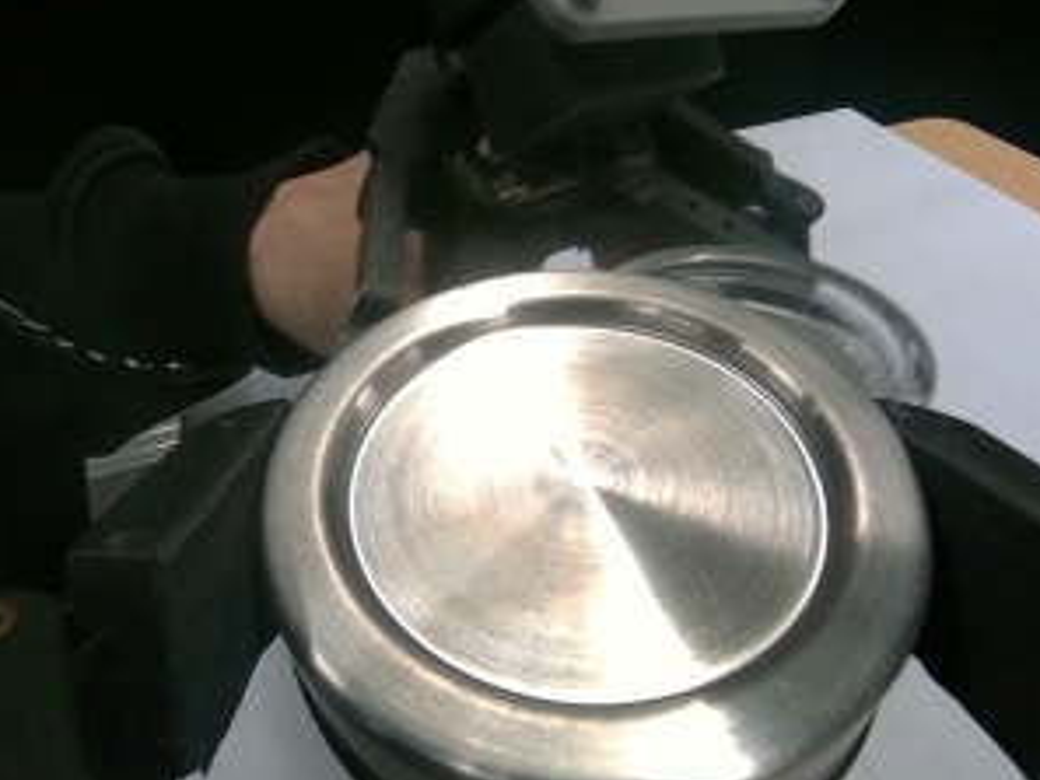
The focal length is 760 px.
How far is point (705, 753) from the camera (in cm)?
6.1
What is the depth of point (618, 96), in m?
0.143
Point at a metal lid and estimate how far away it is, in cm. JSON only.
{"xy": [597, 557], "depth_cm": 7.4}
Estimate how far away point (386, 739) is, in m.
0.063
